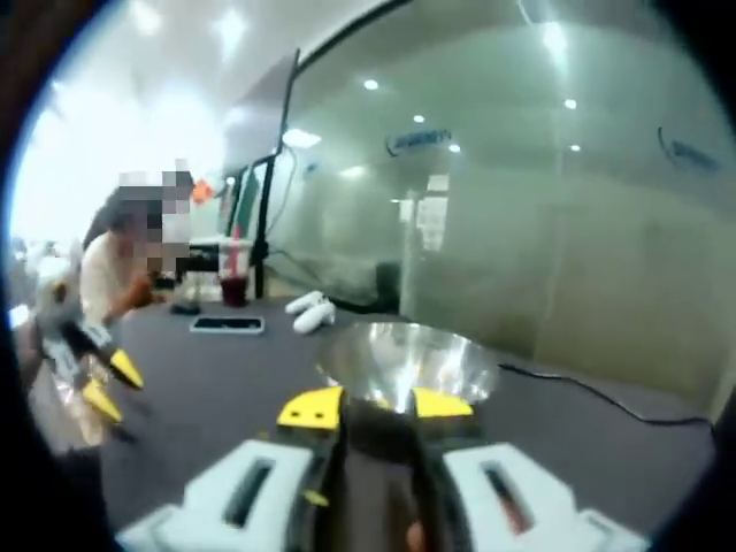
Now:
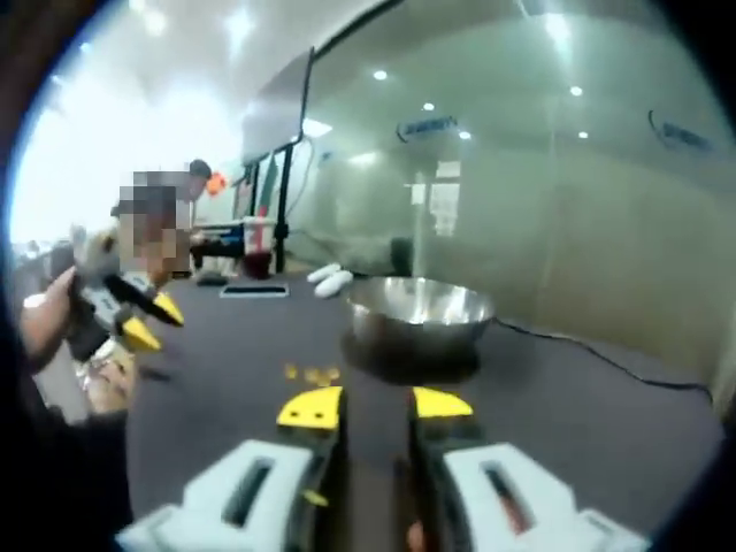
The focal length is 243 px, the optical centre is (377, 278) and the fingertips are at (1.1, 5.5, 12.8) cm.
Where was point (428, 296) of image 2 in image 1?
[421, 348]
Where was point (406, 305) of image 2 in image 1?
[394, 359]
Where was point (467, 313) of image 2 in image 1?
[466, 370]
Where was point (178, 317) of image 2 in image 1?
[137, 381]
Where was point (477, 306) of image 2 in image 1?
[479, 363]
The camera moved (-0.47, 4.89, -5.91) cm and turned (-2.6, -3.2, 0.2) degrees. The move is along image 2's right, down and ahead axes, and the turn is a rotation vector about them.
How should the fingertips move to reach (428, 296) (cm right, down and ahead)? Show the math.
Same point in image 1: (421, 348)
Lens distortion: small
Without the rotation = (421, 348) rotated by (2.6, 3.2, -0.2) degrees = (435, 337)
Parallax in y = 337 − 296 = 41 px
Pixels from centre = 337 − 278 = 59 px
Depth = (focal length × move down − pixels from centre × move ahead) / parallax = (243 × 4.89 − 59 × (-5.91)) / 41 = (1188.27 − (-348.69)) / 41 = 1536.96 / 41 = 37.5 cm
Right of the camera = (x − centre x) × depth / focal length = (428 − 377) × 37.5 / 243 = 7.9 cm
Down from the camera = (y − centre y) × depth / focal length = (296 − 278) × 37.5 / 243 = 2.8 cm
From the fingertips = (right, down, depth) − fingertips = (7.9, 2.8, 37.5) − (1.1, 5.5, 12.8) = (6.8, -2.7, 24.7) cm
If I closed now, would that point be between the fingertips? no
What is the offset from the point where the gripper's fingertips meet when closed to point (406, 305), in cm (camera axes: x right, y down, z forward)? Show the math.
Same point in image 1: (394, 359)
Lens distortion: small
Without the rotation = (394, 359) rotated by (2.6, 3.2, -0.2) degrees = (408, 347)
Parallax in y = 347 − 305 = 42 px
Pixels from centre = 347 − 278 = 69 px
Depth = (focal length × move down − pixels from centre × move ahead) / parallax = (243 × 4.89 − 69 × (-5.91)) / 42 = (1188.27 − (-407.79)) / 42 = 1596.06 / 42 = 38.0 cm
Right of the camera = (x − centre x) × depth / focal length = (406 − 377) × 38.0 / 243 = 4.5 cm
Down from the camera = (y − centre y) × depth / focal length = (305 − 278) × 38.0 / 243 = 4.2 cm
From the fingertips = (right, down, depth) − fingertips = (4.5, 4.2, 38.0) − (1.1, 5.5, 12.8) = (3.4, -1.3, 25.2) cm
If I closed now, would that point be between the fingertips? no
